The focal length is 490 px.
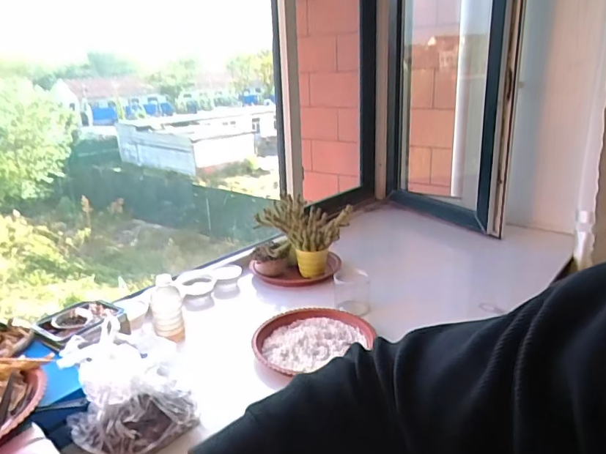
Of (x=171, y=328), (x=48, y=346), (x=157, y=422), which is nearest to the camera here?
(x=157, y=422)

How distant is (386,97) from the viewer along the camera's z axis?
6.143 feet

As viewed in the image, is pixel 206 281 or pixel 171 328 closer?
pixel 171 328

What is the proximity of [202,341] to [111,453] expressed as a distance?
1.696ft

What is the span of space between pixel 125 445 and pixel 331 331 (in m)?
0.476

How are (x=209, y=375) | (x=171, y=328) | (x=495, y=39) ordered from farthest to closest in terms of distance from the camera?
(x=495, y=39)
(x=209, y=375)
(x=171, y=328)

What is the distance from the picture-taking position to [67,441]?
0.734m

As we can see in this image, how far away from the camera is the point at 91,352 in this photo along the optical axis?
77.9 centimetres

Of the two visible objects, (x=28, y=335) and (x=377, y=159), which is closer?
(x=28, y=335)

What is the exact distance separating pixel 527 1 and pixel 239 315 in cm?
112.4

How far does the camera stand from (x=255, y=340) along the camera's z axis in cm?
100.0

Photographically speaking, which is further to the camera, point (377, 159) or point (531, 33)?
point (377, 159)

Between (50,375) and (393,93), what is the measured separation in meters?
1.570

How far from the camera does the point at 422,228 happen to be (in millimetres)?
1619

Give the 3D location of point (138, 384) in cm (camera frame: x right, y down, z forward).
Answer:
(-24.1, 23.0, 72.3)

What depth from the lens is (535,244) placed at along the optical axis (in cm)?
151.2

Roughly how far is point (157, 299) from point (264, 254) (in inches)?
14.23

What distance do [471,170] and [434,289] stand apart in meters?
1.111

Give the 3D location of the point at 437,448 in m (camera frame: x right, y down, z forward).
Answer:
(0.084, 0.139, 0.310)

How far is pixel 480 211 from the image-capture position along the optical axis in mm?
1523

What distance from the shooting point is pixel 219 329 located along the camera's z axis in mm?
1206

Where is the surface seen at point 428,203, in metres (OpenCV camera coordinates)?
(0.449, -0.085, 1.771)

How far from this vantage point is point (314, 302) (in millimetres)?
1280
